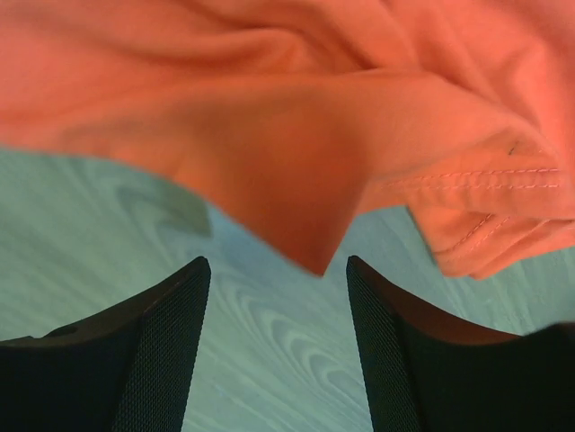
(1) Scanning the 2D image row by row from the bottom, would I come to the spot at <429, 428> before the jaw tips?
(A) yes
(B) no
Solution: A
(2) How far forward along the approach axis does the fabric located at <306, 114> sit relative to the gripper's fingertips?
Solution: 7 millimetres
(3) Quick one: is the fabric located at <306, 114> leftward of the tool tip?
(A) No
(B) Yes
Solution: A
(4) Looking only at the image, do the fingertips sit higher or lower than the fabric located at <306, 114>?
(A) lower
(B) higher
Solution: A
